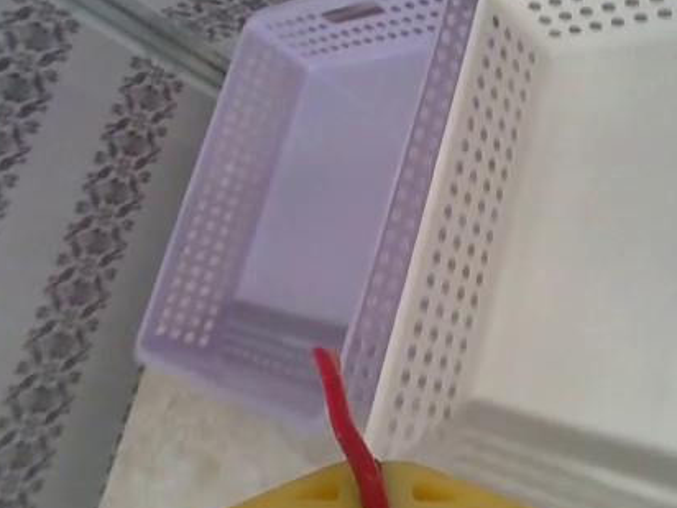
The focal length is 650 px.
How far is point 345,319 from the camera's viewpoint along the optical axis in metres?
0.520

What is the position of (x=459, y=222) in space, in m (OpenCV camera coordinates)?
(0.076, -0.020, 0.401)

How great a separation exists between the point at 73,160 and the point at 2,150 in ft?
0.230

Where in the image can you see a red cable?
(345, 433)

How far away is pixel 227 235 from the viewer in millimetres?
622

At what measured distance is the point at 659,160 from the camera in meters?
0.375

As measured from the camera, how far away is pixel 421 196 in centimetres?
42.2

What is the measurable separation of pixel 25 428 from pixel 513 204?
56.6 cm

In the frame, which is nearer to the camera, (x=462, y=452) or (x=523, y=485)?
(x=523, y=485)

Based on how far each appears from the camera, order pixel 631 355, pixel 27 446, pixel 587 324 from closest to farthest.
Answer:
pixel 631 355, pixel 587 324, pixel 27 446

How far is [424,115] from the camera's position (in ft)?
1.380

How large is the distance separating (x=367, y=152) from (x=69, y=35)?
1.207 feet

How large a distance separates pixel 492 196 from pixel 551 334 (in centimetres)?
9.7

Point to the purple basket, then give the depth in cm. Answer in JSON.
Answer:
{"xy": [217, 252], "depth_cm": 61.7}

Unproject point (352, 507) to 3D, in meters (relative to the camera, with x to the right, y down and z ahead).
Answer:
(0.002, 0.030, 0.077)

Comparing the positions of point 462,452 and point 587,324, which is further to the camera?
point 462,452

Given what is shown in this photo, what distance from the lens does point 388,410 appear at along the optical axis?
370 millimetres

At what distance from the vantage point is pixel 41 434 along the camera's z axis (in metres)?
0.712

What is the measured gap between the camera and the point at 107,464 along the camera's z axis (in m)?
0.763
